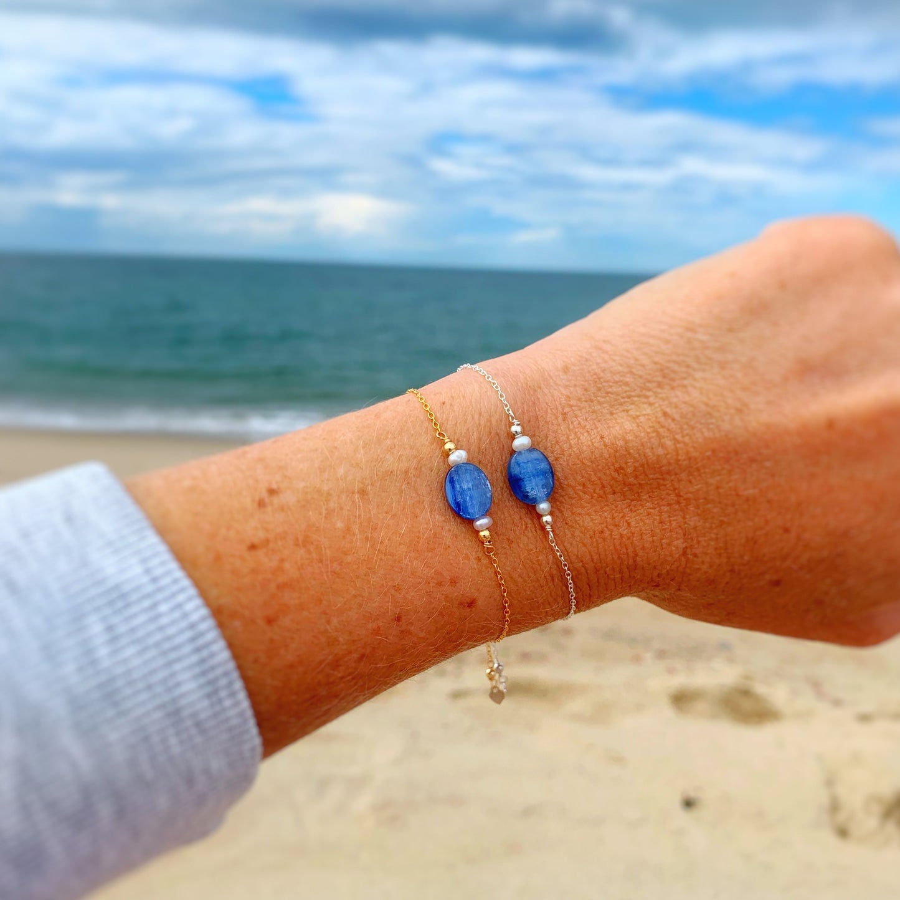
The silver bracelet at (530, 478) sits 0.242 m from the camera.
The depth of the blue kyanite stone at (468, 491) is 0.237 m.
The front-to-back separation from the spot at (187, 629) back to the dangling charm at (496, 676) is 0.081 m.
